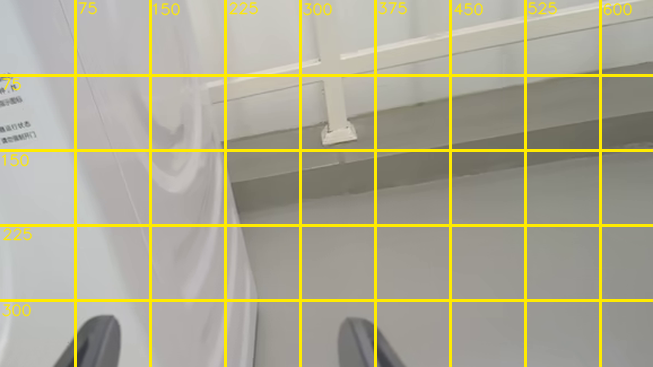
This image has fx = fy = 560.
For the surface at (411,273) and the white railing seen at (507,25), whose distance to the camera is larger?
the white railing seen at (507,25)

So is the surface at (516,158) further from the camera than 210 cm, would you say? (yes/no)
no

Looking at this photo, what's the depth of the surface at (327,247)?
102.5 cm

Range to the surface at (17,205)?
31.3 cm

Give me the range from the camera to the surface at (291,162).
121.5 cm

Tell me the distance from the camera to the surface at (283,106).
132.8 cm

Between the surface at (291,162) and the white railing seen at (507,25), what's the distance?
49.0 cm

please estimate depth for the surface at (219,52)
126.1 cm

